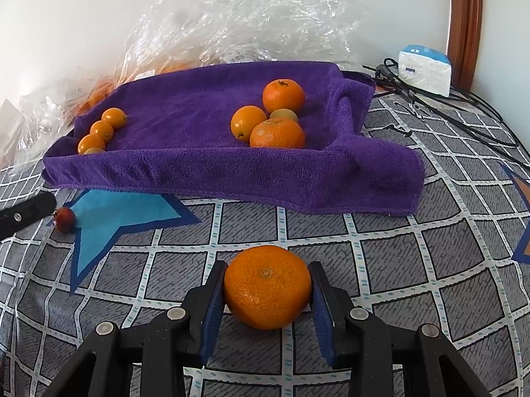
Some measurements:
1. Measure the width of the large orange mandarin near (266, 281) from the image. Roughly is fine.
4cm
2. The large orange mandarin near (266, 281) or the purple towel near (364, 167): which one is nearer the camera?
the large orange mandarin
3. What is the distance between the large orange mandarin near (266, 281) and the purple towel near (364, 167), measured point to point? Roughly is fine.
9cm
